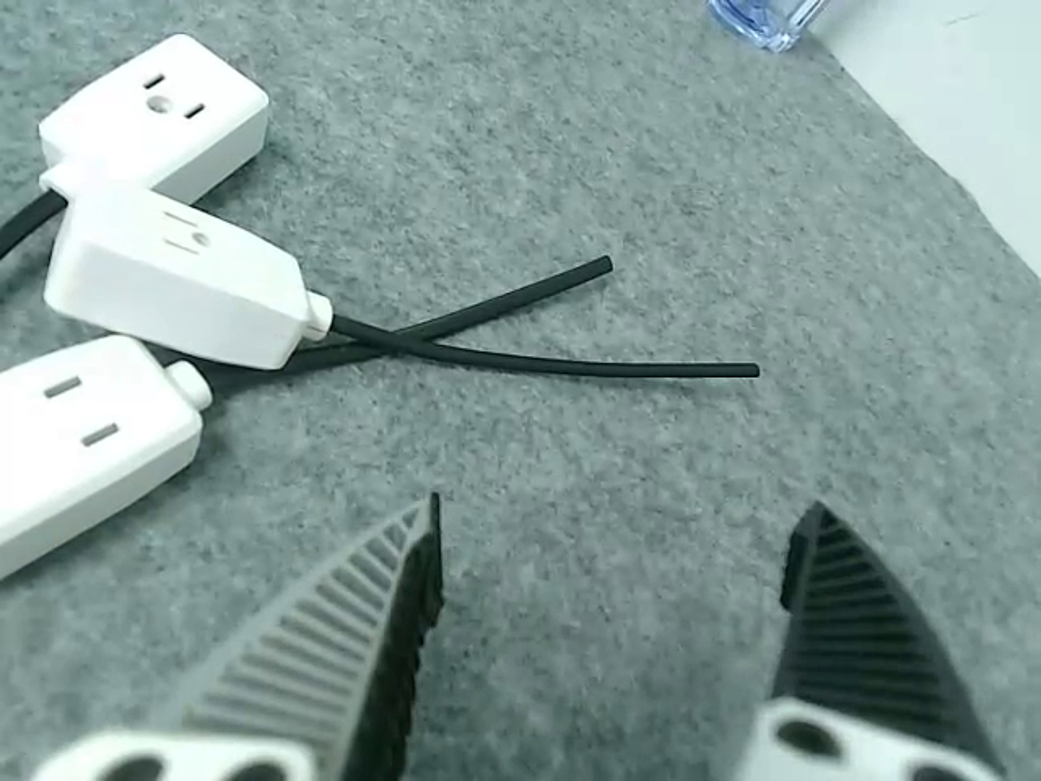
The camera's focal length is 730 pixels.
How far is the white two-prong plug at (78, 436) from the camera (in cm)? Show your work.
Actual size ≈ 2.8 cm
Edges: (34, 359), (120, 509)
Size in pixels = √((120 − 34)² + (509 − 359)²) = 173 px
Distance = focal length × actual size / size in pixels = 730 × 2.8 / 173 = 11.8 cm
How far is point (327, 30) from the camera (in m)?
0.200
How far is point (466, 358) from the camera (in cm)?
17.2
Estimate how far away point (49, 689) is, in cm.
12.0
